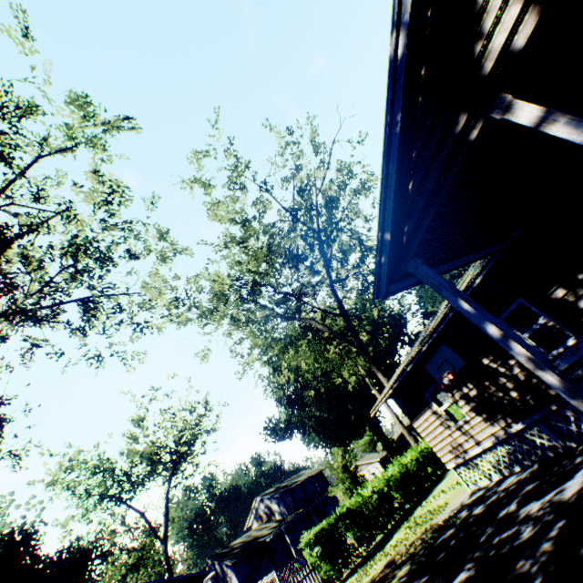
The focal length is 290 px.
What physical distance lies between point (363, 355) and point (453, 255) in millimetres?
14527

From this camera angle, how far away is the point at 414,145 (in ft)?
14.9

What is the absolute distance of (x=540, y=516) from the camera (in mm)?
6148

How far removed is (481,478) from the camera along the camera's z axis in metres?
12.3

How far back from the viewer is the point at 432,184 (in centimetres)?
447

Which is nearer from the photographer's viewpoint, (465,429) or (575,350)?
(575,350)

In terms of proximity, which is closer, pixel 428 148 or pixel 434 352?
pixel 428 148

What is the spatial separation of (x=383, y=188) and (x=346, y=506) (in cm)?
1768

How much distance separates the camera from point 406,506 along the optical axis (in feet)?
59.1

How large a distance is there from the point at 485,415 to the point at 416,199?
9.46 meters

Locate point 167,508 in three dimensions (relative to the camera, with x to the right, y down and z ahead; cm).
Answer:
(-1766, 3086, 4141)

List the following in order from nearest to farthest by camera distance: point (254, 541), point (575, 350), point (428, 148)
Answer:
point (575, 350), point (428, 148), point (254, 541)

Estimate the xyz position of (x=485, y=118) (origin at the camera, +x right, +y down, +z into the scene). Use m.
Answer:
(2.43, -2.17, 3.66)

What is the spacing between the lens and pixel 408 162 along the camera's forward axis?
461 centimetres

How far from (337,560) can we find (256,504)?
136 feet

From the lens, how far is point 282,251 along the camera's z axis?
2244 cm

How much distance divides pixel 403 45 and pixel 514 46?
1244 mm

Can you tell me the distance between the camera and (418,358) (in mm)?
10789

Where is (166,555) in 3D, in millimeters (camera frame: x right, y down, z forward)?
(-16530, 34802, 38469)

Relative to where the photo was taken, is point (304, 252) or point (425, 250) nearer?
point (425, 250)

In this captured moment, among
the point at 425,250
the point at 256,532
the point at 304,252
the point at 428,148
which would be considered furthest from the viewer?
the point at 256,532

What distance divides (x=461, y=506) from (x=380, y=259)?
1136 cm

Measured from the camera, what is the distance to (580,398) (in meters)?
3.62
